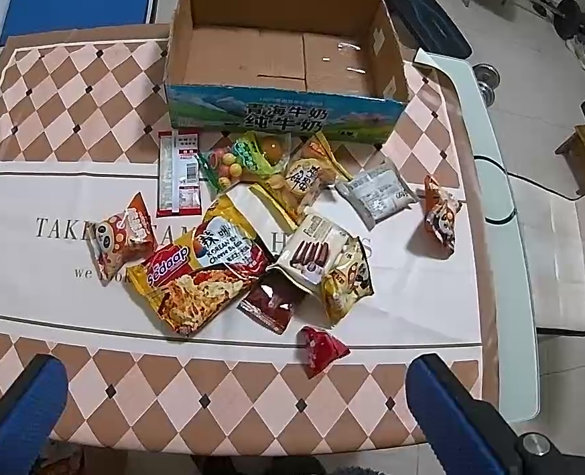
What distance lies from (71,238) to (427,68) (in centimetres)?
67.3

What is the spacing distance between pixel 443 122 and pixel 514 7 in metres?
2.26

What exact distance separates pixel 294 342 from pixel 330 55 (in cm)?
47.3

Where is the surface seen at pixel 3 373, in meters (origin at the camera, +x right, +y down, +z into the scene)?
(-0.369, 0.181, 0.418)

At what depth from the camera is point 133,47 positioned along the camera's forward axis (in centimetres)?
61.3

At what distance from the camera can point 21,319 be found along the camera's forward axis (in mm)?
447

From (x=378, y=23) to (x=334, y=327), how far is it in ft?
1.58

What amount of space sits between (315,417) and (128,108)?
1.679 feet

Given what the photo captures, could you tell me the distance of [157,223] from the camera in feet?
1.69

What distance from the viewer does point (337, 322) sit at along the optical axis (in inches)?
20.20

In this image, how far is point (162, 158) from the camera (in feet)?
1.79

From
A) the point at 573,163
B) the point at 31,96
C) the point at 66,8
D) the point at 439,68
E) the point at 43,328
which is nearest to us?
the point at 43,328

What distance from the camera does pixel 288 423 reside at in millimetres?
466

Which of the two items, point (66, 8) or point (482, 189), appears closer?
point (482, 189)

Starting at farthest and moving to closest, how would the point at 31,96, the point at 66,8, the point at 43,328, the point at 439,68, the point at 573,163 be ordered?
1. the point at 573,163
2. the point at 66,8
3. the point at 439,68
4. the point at 31,96
5. the point at 43,328

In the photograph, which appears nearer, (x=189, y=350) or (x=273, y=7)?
(x=189, y=350)

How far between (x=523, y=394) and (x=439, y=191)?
1.111 feet

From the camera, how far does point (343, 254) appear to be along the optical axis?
1.628 ft

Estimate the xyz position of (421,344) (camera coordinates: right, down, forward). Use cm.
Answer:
(17.6, 14.2, 52.6)

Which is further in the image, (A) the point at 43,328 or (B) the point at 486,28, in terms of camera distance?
(B) the point at 486,28

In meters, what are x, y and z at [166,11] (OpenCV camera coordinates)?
(-0.552, -1.053, 1.634)

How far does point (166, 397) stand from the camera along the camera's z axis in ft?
1.48

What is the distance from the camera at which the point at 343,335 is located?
513 mm
